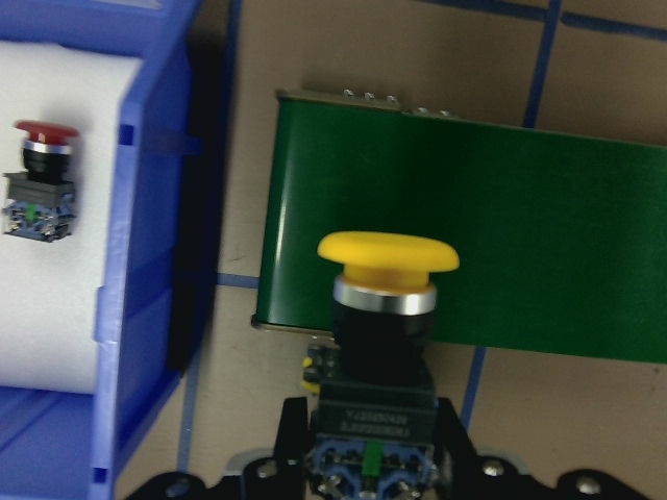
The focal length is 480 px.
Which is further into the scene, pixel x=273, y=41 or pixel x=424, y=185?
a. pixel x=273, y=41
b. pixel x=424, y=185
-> a.
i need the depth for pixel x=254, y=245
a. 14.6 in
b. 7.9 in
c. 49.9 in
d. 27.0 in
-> a.
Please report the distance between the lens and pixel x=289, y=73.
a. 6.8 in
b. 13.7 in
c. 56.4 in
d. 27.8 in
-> b.
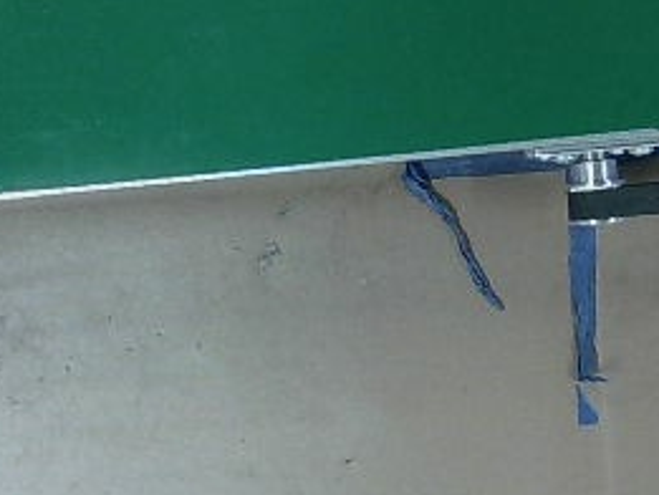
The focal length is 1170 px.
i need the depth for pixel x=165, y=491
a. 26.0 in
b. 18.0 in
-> b.
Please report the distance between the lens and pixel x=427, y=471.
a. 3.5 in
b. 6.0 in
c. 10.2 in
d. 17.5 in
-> d.
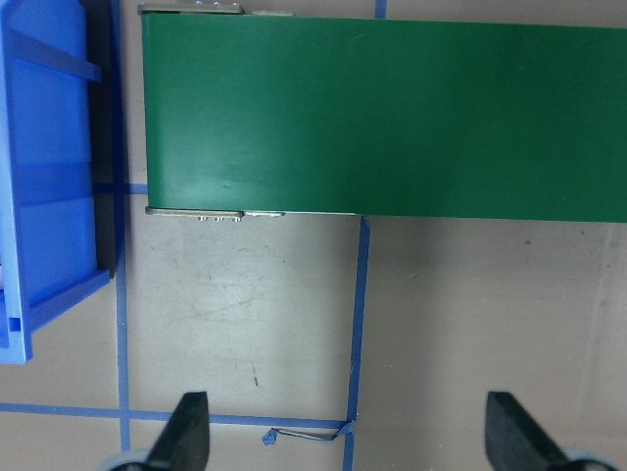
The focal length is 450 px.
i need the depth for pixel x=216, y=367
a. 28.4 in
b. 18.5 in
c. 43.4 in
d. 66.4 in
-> b.
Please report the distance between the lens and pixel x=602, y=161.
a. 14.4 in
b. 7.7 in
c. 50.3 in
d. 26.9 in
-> a.
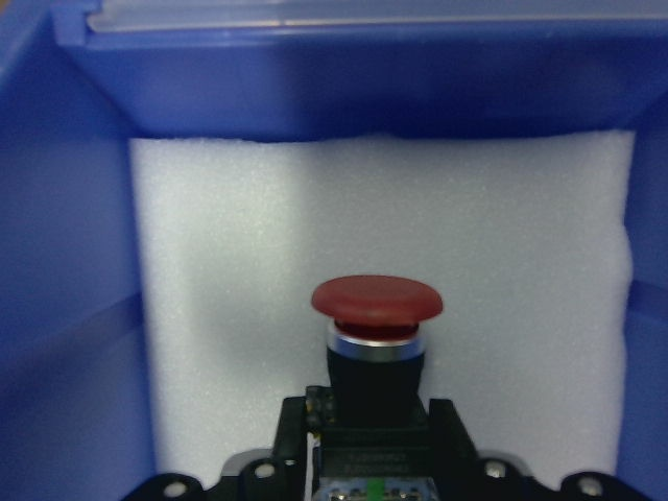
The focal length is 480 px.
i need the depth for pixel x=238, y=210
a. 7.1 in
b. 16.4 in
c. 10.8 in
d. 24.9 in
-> a.
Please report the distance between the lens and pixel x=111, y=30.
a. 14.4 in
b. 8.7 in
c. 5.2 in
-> c.
